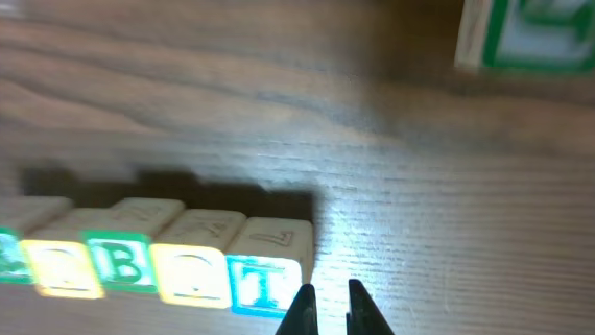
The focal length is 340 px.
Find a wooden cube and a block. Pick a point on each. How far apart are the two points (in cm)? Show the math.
Wooden cube: at (54, 248), depth: about 13.9 cm
Block: at (189, 246), depth: about 13.0 cm
Gap in the image plane: about 6.0 cm
Depth gap = 13.9 - 13.0 = 0.9 cm
Total distance = sqrt(gap in the image plane^2 + depth gap^2) = sqrt(6.0^2 + 0.9^2) = 6.1 cm
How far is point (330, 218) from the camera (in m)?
0.15
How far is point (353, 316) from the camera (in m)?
0.07
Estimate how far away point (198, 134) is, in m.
0.14
